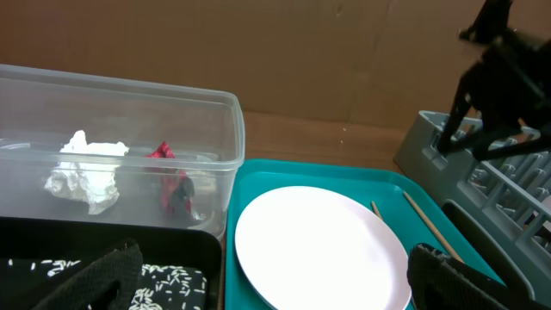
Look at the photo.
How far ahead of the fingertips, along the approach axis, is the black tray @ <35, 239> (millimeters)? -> 109 mm
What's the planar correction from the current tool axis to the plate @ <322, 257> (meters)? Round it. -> 0.05 m right, 0.16 m down
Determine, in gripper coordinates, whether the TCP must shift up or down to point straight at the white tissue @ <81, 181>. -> down
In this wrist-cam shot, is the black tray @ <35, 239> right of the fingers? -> nope
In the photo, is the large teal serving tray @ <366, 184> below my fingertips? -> nope
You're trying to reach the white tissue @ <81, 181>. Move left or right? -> left
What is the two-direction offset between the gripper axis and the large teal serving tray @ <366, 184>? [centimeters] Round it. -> 14 cm right, 17 cm down
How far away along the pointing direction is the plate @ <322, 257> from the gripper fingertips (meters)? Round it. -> 0.15 m
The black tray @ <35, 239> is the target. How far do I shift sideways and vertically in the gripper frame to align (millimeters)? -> 205 mm left, 96 mm down
